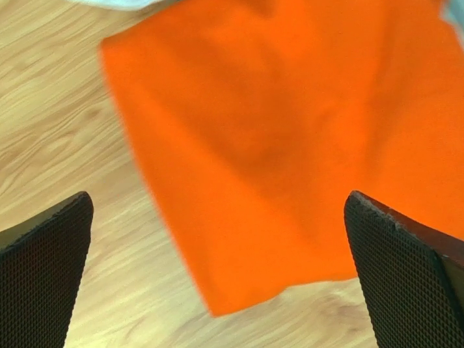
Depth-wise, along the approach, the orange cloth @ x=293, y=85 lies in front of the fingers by 5 in.
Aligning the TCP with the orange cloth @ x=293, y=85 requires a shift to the right.
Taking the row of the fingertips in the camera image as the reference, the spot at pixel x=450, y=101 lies above it.
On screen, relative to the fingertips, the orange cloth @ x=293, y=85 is higher.
